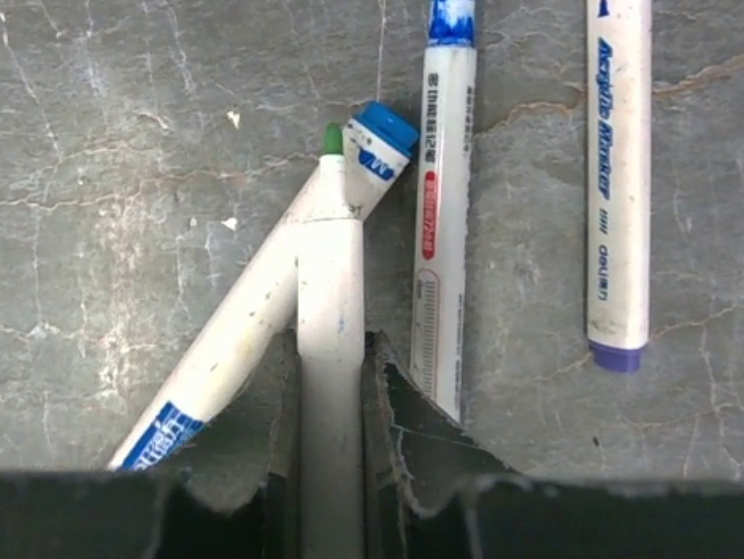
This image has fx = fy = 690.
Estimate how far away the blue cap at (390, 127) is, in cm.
14.7
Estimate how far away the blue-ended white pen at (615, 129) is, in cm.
13.8
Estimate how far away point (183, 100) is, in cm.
15.6
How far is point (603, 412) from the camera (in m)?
0.17
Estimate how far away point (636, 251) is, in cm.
14.7
